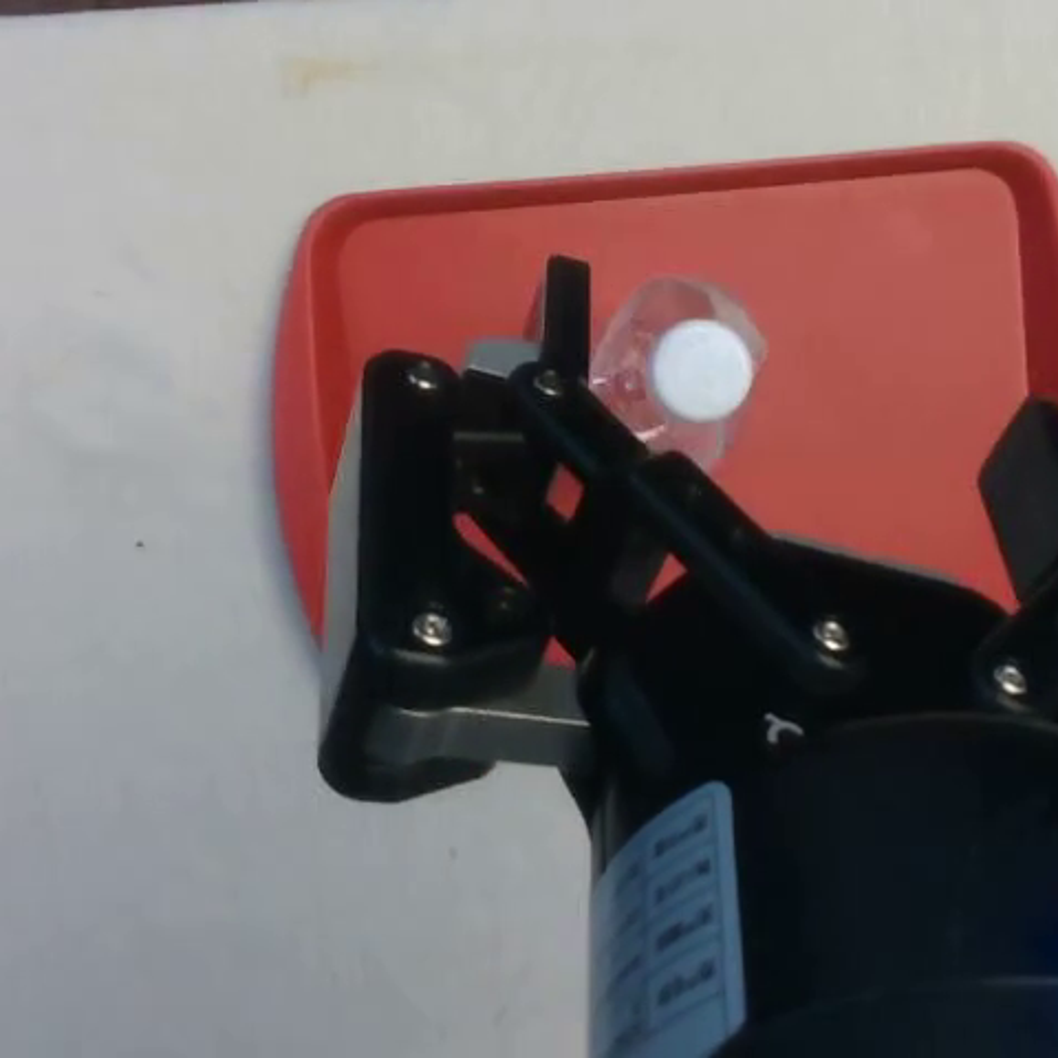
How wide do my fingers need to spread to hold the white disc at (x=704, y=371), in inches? Roughly 1.3 in
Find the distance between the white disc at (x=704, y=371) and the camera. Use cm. Roughly 41.6 cm
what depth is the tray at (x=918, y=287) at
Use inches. Roughly 25.3 in
